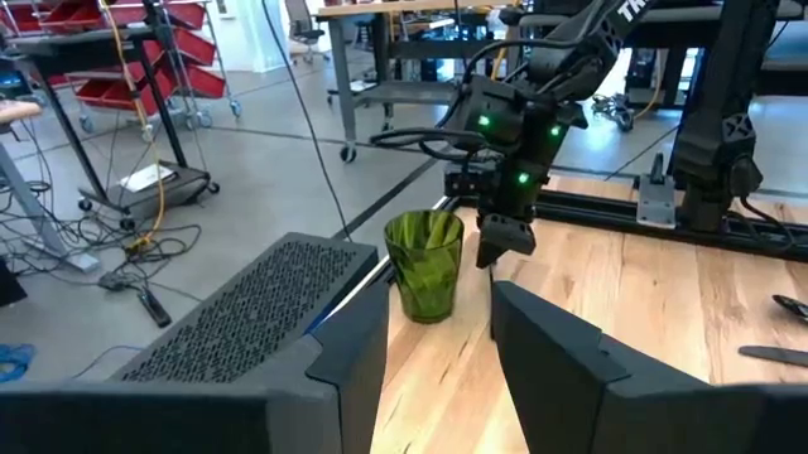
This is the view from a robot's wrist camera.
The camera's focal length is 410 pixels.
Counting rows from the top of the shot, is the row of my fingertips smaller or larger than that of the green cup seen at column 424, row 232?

larger

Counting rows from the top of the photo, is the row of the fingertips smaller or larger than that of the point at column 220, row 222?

larger

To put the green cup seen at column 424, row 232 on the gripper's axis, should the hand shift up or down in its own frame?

down

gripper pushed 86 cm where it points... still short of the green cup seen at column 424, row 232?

no

